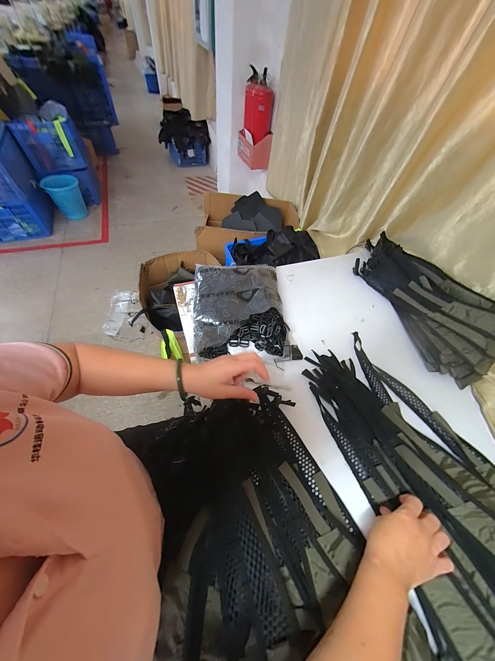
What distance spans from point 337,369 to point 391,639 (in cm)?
40.1

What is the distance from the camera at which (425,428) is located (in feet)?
1.625

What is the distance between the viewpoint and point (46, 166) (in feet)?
5.279

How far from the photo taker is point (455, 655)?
31.0cm

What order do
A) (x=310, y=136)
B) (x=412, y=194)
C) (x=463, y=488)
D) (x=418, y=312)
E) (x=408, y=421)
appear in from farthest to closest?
1. (x=310, y=136)
2. (x=412, y=194)
3. (x=418, y=312)
4. (x=408, y=421)
5. (x=463, y=488)

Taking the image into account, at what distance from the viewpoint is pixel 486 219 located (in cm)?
60.2

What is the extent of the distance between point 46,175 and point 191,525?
95.09 inches

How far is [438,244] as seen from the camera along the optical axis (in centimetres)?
72.3

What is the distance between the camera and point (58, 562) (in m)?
0.177

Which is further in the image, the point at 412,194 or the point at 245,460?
the point at 412,194

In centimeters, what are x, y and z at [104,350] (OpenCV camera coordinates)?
(-23.8, 3.3, 36.2)

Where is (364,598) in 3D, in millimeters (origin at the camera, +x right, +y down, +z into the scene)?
(144, 330, 267)

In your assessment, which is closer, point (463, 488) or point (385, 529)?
point (385, 529)

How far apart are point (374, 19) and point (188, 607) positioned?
1.542m

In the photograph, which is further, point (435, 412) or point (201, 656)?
point (435, 412)

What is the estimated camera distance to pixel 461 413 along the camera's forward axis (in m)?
0.537

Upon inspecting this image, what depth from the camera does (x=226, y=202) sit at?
139.0 cm

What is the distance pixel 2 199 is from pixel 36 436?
2.131 metres

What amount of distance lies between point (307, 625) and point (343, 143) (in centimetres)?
143.5

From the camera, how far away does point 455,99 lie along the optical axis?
0.570 meters

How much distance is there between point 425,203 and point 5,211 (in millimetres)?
2449

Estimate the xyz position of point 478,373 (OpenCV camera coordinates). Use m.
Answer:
(0.599, 0.113, 0.562)

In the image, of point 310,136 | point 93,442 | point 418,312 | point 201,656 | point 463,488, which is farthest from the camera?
point 310,136
